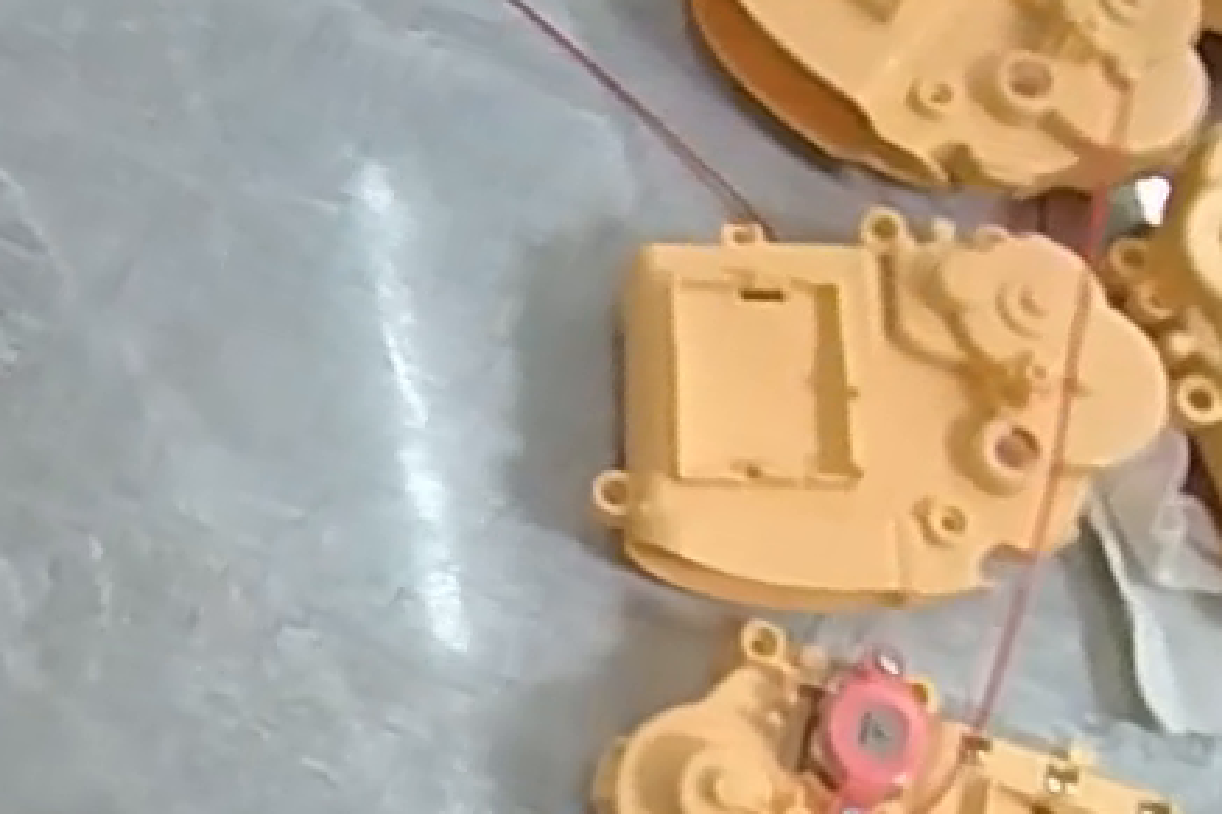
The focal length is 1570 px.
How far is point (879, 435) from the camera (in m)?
0.284
